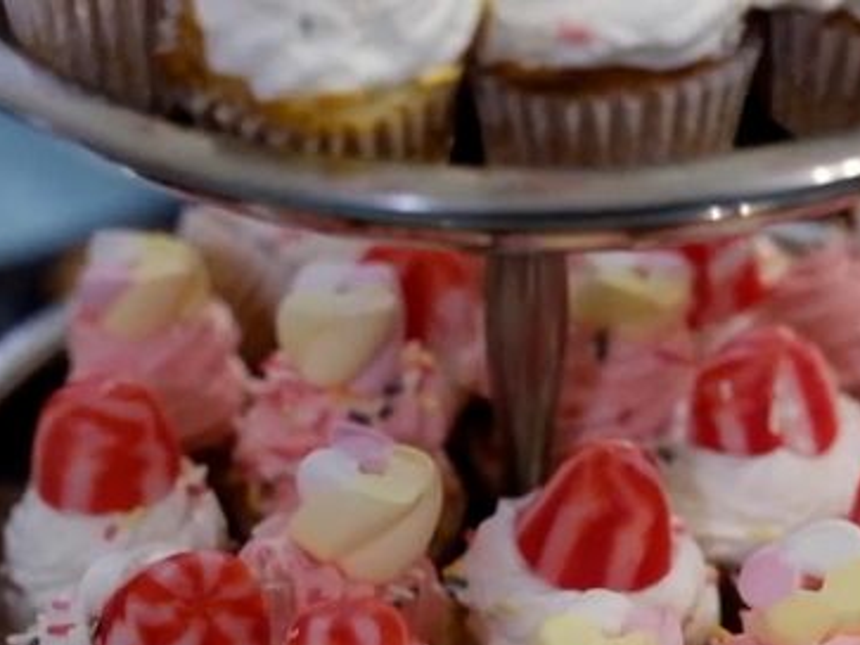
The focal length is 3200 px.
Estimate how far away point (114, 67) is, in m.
0.55
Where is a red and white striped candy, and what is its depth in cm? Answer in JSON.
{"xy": [185, 631], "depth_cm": 57.7}
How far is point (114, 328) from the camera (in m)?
0.66
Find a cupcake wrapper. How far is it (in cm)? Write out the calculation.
Pixel: (617, 117)
Endpoints: (482, 131), (745, 100)
Span in pixels = sqrt((745 - 482)^2 + (131 - 100)^2) = 265 px
Real span: about 4.5 cm
Distance from the camera = focal length * real span / span in pixels = 3200 * 4.5 / 265 = 54.3 cm
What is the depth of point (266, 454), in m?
0.64
